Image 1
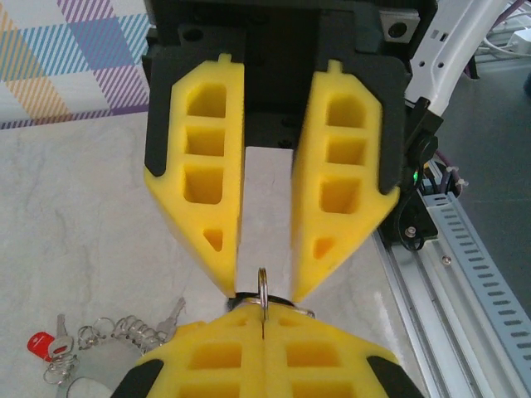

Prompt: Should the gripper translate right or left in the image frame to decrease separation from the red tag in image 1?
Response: left

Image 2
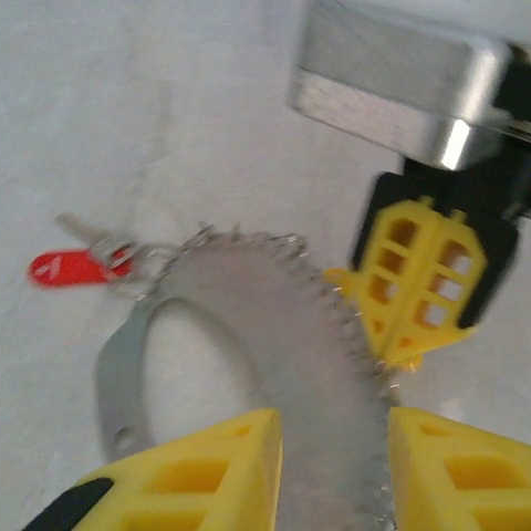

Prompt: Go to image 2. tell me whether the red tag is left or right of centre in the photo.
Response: left

